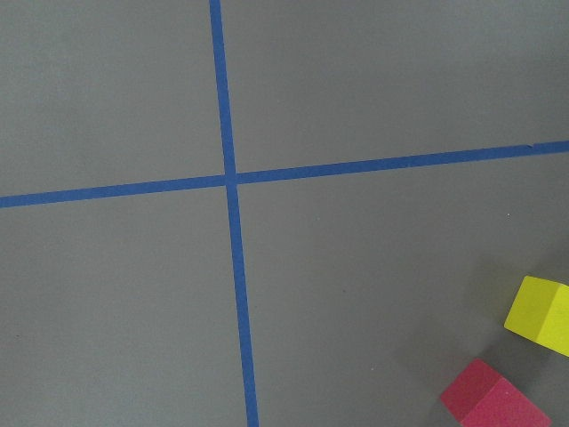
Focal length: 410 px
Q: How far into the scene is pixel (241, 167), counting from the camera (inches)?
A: 14.8 in
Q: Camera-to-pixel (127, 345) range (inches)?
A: 14.8 in
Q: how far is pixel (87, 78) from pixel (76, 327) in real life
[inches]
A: 9.1 in
